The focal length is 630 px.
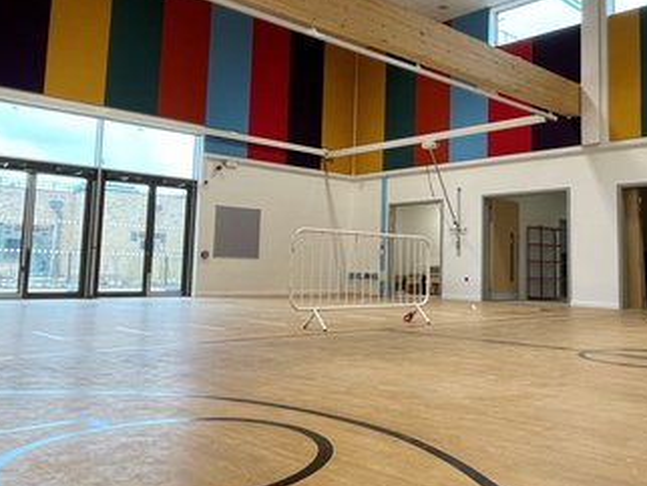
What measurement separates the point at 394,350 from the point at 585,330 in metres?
2.49

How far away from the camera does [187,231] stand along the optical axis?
11.9 metres

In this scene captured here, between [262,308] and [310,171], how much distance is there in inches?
196

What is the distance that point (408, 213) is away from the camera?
1304cm

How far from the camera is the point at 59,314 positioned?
7975 millimetres

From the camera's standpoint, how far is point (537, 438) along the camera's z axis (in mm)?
2071

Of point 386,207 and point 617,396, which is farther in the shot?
point 386,207

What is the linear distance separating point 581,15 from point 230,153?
266 inches

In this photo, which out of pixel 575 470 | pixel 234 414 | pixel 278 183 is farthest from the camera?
pixel 278 183

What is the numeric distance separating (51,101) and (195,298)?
3.80 meters

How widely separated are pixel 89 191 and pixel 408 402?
30.6 ft

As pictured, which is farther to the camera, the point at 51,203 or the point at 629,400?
the point at 51,203

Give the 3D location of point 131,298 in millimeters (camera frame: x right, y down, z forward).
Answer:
(-3001, 849, 11247)

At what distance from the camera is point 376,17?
6456mm

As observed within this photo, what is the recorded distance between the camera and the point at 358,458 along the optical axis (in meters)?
1.94

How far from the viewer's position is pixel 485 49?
8102 millimetres

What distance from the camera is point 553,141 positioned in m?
10.1

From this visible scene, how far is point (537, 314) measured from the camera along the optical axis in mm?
8003

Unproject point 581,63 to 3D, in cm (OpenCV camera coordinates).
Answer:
(426, -295, 945)

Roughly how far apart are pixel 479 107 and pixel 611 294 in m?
4.24

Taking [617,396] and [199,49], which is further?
[199,49]

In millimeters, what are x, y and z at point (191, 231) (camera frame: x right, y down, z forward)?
(-2184, -263, 11861)

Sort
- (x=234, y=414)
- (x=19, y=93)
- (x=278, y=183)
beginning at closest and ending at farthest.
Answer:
(x=234, y=414) < (x=19, y=93) < (x=278, y=183)
